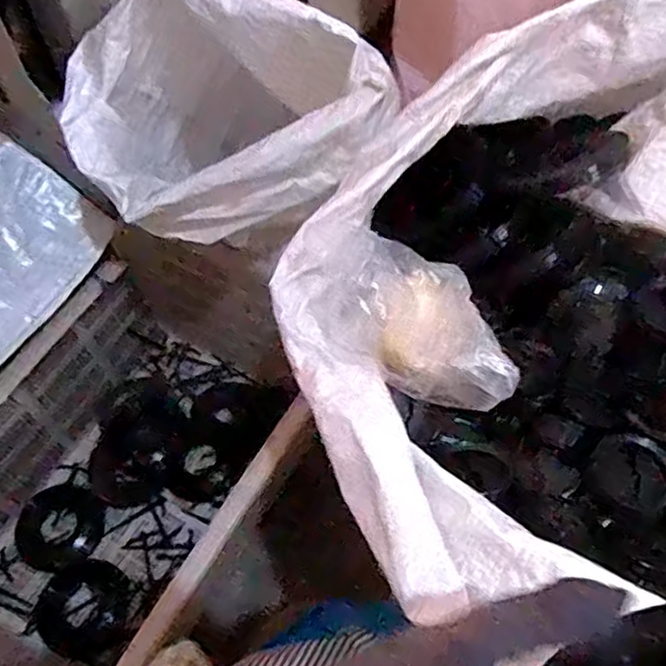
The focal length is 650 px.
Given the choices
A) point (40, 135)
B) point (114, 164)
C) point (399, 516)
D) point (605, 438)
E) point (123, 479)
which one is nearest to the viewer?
point (399, 516)

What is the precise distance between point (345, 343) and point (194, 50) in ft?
1.822

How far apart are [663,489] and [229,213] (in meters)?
0.528

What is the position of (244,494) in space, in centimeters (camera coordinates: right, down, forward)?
(-9.8, 17.9, 71.3)

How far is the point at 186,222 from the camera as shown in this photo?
78.3cm

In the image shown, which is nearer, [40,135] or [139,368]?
[40,135]

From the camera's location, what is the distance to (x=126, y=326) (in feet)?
3.365

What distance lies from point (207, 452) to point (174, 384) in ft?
0.453

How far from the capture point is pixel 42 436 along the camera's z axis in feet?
3.131

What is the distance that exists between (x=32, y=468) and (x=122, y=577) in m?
0.211

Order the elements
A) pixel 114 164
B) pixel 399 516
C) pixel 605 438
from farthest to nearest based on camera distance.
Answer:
1. pixel 114 164
2. pixel 605 438
3. pixel 399 516

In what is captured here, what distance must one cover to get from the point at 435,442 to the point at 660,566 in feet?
0.624

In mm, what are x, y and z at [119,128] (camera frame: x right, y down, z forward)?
(-265, -254, 811)

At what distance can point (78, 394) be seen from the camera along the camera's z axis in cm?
99.0

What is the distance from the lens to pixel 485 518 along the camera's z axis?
459 mm

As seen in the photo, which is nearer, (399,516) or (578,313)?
(399,516)

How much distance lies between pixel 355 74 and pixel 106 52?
29.8cm

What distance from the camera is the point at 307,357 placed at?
0.528 metres

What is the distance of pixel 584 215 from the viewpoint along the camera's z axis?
59.1cm

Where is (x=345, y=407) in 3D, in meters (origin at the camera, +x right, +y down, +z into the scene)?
(0.010, 0.058, 0.499)

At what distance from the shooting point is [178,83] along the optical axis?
912 mm

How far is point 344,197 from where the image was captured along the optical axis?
1.889 ft
